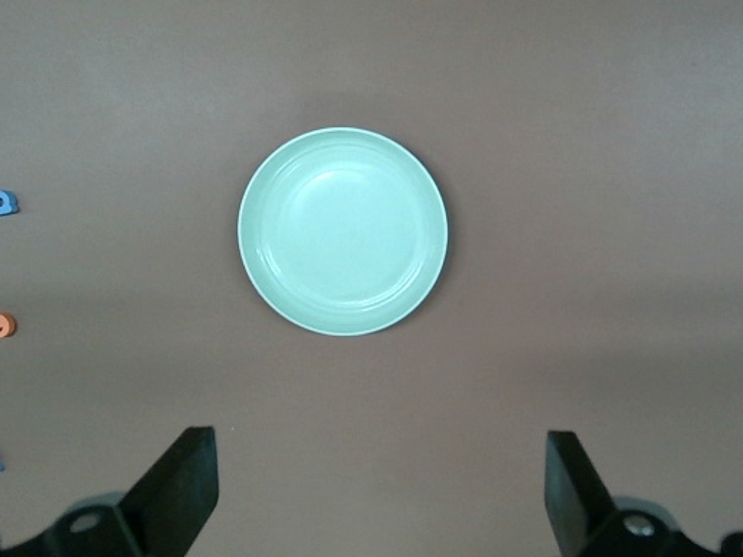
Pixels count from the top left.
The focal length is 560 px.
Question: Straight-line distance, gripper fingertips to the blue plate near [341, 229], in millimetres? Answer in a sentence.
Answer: From the fingertips, the distance to the blue plate comes to 397 mm.

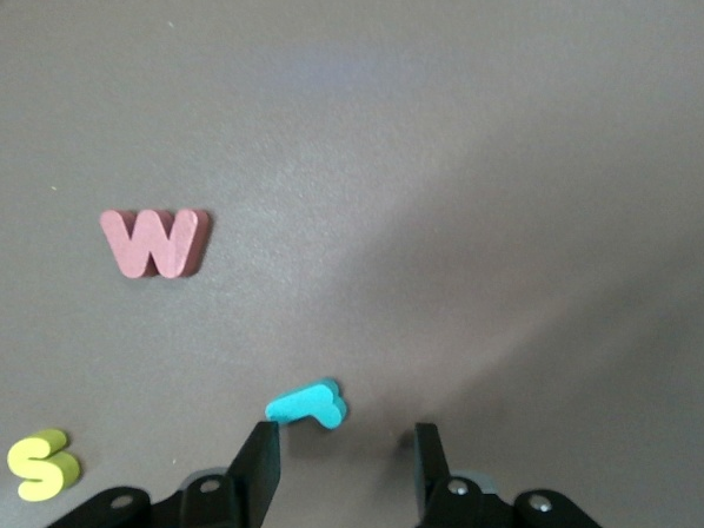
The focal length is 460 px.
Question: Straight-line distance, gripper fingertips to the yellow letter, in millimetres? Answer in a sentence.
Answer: From the fingertips, the distance to the yellow letter comes to 116 mm.

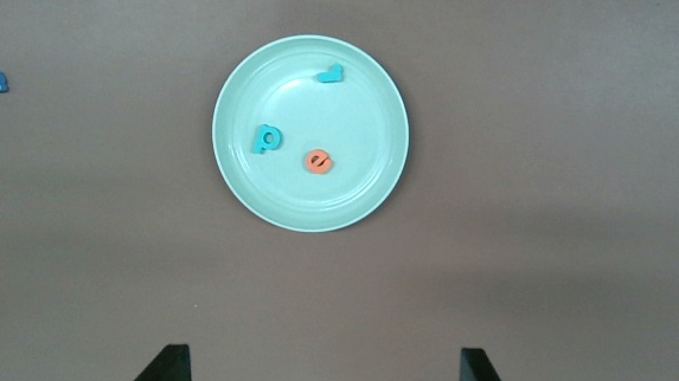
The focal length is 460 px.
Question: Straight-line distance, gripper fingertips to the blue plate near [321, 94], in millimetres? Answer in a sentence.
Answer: From the fingertips, the distance to the blue plate comes to 348 mm.

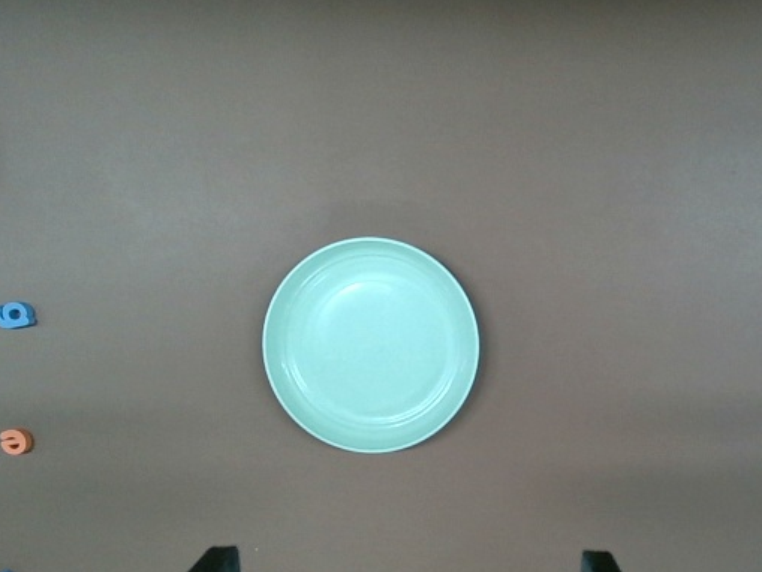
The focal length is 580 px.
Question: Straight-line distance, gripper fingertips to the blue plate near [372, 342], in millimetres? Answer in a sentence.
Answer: From the fingertips, the distance to the blue plate comes to 396 mm.

